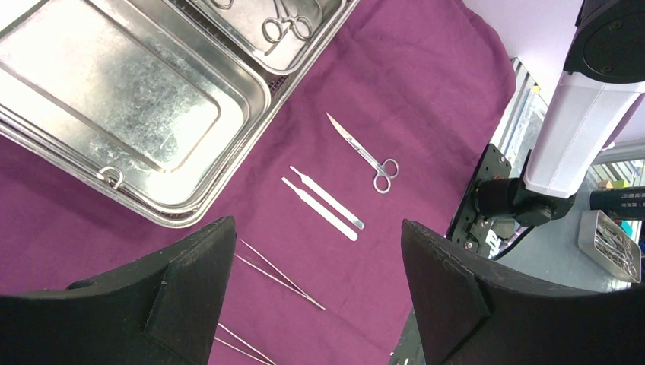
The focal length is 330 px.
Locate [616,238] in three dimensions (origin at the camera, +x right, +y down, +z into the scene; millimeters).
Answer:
(633, 115, 700)

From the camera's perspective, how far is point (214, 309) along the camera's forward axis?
0.120m

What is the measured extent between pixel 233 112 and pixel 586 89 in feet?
1.088

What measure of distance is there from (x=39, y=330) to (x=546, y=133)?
0.413m

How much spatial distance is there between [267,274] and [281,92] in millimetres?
193

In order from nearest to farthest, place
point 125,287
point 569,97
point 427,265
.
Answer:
point 125,287
point 427,265
point 569,97

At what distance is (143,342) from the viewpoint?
73 mm

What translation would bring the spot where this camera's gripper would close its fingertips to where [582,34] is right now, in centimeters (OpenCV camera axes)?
(18.5, -12.4, 7.9)

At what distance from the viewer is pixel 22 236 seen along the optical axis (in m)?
0.265

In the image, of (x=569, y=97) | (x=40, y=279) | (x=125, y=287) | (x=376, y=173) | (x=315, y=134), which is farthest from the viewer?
(x=376, y=173)

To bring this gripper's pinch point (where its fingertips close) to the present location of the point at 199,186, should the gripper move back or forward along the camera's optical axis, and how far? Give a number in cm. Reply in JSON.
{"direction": "forward", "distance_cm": 18.1}

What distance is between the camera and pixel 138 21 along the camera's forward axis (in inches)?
12.54

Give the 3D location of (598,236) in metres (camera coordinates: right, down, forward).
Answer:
(0.567, 0.105, 0.666)

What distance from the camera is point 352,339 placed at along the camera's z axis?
0.401m

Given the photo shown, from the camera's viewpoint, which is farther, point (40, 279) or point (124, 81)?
point (124, 81)

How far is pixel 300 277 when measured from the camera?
37.7cm

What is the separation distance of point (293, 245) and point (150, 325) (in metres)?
0.304

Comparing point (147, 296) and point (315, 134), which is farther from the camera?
point (315, 134)

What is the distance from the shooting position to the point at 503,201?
18.83 inches

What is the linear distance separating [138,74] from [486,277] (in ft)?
1.133

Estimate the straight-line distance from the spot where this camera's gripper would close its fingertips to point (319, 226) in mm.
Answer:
249

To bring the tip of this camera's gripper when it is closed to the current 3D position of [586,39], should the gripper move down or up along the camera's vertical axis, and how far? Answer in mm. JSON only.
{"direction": "up", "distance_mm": 120}

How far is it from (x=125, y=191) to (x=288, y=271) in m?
0.187

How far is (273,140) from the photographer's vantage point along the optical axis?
378mm

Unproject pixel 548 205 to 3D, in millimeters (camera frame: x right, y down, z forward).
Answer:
(290, 27, 419)

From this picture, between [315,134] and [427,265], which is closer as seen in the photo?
[427,265]

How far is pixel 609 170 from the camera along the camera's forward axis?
751 mm
